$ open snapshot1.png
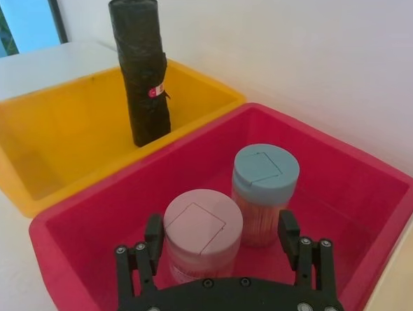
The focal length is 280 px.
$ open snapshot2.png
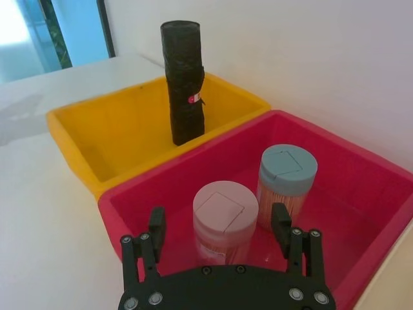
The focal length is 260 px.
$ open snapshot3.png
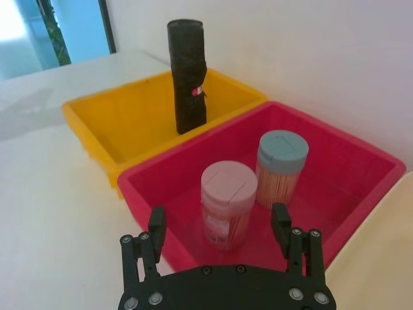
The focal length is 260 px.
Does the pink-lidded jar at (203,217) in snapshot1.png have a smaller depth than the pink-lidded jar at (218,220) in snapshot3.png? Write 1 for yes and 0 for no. 1
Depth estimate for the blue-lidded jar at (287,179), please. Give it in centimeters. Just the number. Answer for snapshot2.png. 21.6
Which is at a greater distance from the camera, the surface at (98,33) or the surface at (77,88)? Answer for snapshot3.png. surface at (98,33)
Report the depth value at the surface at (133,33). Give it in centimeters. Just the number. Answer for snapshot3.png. 72.7
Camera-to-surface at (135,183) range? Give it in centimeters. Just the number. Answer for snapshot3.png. 25.6
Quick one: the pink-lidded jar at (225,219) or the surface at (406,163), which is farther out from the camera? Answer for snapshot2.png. surface at (406,163)
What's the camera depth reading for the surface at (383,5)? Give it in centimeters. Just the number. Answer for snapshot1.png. 24.2
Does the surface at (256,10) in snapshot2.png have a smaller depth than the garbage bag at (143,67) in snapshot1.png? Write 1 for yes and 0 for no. 0
